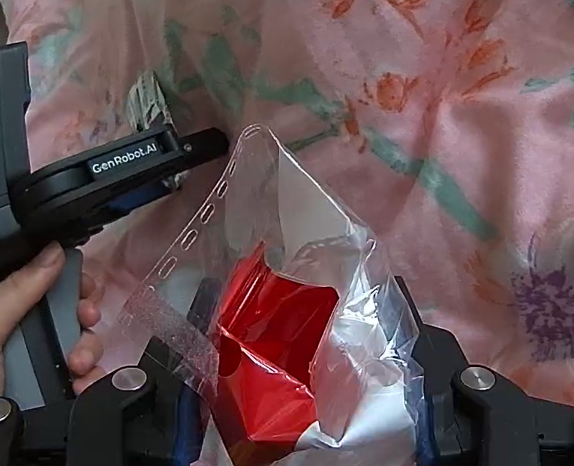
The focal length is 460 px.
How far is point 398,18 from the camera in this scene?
0.15 metres

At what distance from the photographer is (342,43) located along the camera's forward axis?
0.526 feet

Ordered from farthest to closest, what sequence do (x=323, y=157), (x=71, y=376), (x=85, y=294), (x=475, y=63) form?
(x=85, y=294) → (x=71, y=376) → (x=323, y=157) → (x=475, y=63)

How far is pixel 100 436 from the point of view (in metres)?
0.07

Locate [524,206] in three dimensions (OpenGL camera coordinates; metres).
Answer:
(0.074, 0.007, -0.130)

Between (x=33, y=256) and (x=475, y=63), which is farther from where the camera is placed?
(x=33, y=256)

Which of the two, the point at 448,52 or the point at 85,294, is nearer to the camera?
the point at 448,52

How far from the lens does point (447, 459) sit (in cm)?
7.0

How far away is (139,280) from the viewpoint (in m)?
0.32

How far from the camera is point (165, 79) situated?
25.7 cm

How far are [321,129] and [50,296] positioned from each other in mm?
145

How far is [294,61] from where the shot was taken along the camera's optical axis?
173mm

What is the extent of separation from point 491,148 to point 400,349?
8.1cm

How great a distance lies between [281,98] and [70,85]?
30.5 cm

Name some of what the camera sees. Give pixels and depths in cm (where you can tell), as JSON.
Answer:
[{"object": "clear plastic bag", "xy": [335, 378]}, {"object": "bedspread", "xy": [440, 124], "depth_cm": 15.3}, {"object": "sheet", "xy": [278, 22], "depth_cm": 17.4}]

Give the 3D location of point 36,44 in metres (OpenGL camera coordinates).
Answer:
(-0.305, 0.217, -0.464)

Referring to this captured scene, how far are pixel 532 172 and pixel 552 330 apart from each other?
0.05 metres

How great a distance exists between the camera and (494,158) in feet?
0.45
